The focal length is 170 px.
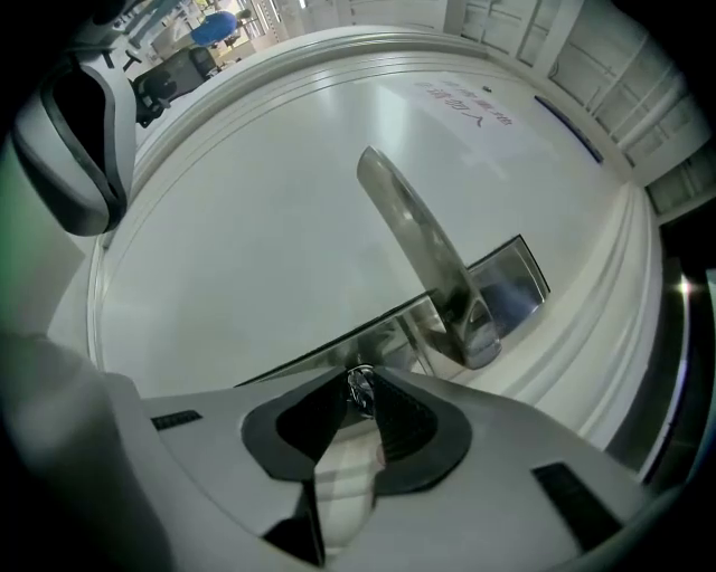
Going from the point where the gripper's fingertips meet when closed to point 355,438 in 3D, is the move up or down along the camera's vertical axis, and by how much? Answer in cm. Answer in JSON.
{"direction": "down", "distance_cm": 7.3}

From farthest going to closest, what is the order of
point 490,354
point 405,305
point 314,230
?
point 314,230, point 405,305, point 490,354

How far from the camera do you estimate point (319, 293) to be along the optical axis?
143 millimetres

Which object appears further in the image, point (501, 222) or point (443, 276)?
point (501, 222)

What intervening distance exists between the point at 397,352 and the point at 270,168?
25.8 centimetres

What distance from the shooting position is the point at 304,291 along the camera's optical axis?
0.145 metres

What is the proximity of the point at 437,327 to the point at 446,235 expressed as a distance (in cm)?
8.5

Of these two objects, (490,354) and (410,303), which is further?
(410,303)

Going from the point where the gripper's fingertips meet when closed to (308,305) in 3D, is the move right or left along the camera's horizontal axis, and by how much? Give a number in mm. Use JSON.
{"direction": "left", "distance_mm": 38}

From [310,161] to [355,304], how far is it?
7.06 inches

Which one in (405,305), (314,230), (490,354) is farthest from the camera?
(314,230)

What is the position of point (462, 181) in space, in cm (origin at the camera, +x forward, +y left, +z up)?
(15.1, -11.2, 11.3)

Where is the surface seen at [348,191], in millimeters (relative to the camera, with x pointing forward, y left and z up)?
(160, 12, 96)

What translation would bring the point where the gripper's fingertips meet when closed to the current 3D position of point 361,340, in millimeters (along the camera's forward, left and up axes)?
(21, -9, 10)

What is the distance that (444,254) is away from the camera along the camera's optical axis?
71 millimetres

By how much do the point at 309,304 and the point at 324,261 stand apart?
40 millimetres

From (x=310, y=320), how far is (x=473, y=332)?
0.119m

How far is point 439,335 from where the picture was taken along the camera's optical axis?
11.3cm

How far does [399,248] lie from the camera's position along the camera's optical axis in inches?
5.66

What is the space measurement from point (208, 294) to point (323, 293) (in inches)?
5.61

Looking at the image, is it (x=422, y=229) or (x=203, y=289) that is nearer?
(x=422, y=229)

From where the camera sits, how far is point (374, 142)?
0.172 m

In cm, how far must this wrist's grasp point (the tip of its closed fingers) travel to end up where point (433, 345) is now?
6.3

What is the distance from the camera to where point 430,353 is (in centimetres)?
11.6

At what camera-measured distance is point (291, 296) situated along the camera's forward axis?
0.145m

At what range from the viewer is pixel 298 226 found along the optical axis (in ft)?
0.519

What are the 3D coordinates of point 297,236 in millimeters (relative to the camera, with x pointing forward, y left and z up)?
(156, 61, 47)
